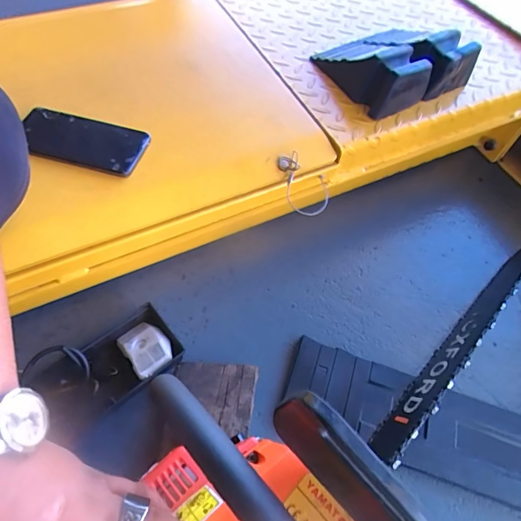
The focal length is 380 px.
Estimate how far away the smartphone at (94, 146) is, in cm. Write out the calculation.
Edge pixels: (22, 124), (143, 153)
Physical size across the line of sight: about 15.9 cm
Size in pixels = sqrt((143 - 22)^2 + (153 - 124)^2) = 124 px
Depth = focal length * physical size / size in pixels = 380 * 15.9 / 124 = 48.7 cm
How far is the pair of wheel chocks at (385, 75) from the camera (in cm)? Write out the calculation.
Edge pixels: (341, 90), (479, 43)
Physical size across the line of sight: about 22.2 cm
Size in pixels = sqrt((479 - 341)^2 + (90 - 43)^2) = 146 px
Depth = focal length * physical size / size in pixels = 380 * 22.2 / 146 = 57.8 cm
